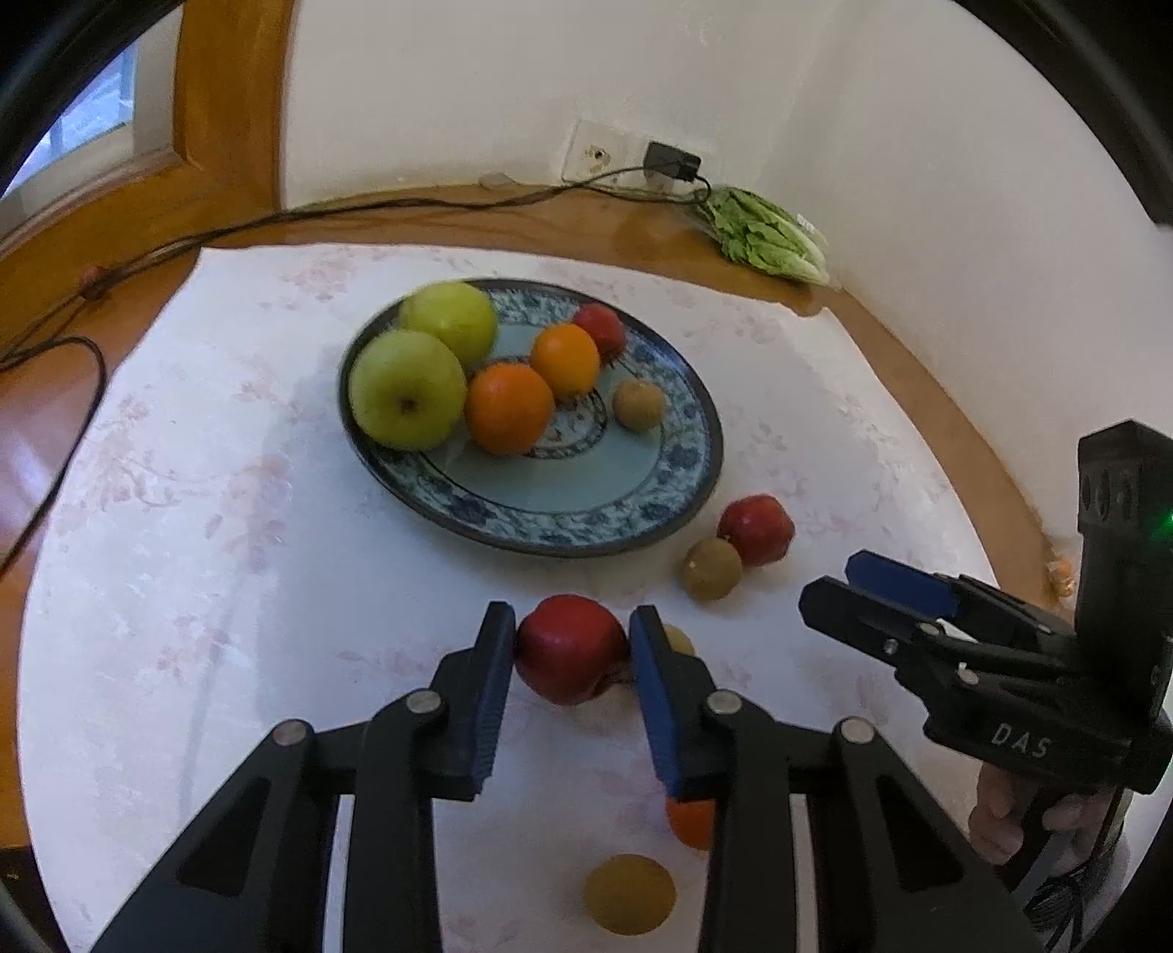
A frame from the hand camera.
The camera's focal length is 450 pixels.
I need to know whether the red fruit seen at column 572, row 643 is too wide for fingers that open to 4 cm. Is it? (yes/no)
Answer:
no
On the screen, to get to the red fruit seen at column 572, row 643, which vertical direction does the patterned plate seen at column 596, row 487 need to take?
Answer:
down
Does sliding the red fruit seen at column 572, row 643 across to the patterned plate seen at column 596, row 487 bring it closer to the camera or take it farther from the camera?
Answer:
farther
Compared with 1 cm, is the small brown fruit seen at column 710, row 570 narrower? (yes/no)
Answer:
no
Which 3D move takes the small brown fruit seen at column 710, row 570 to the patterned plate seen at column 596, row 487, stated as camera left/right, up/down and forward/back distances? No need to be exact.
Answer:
left 4 cm, up 3 cm, forward 2 cm
